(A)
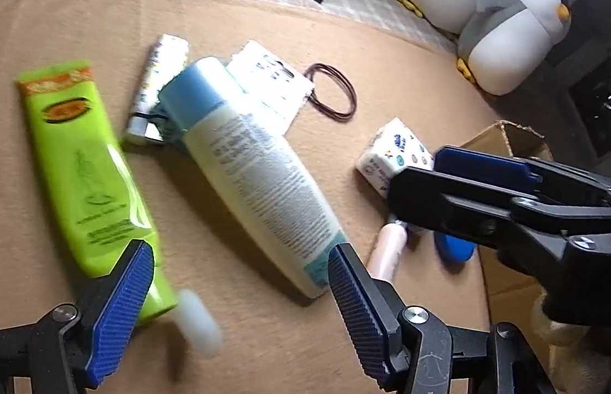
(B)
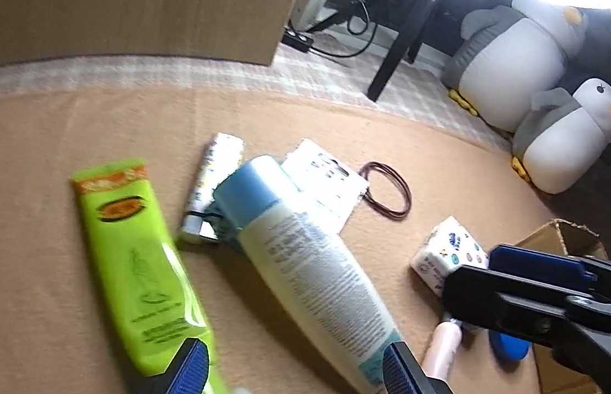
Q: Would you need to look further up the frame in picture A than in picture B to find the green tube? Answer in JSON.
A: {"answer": "yes"}
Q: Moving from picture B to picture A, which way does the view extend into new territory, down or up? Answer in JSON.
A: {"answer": "down"}
